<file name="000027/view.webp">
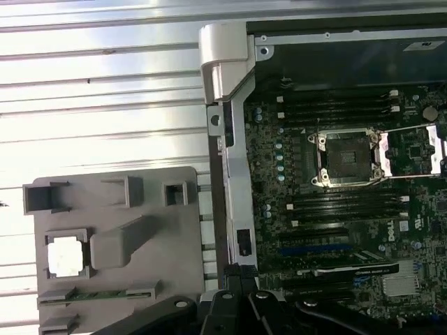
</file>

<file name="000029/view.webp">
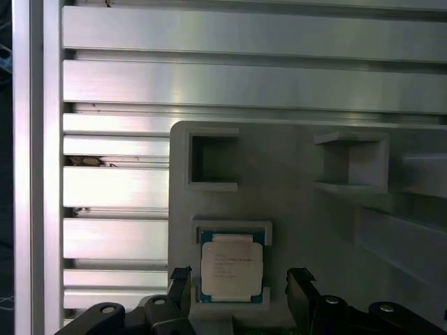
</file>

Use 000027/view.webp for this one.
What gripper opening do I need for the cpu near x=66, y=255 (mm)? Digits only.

43

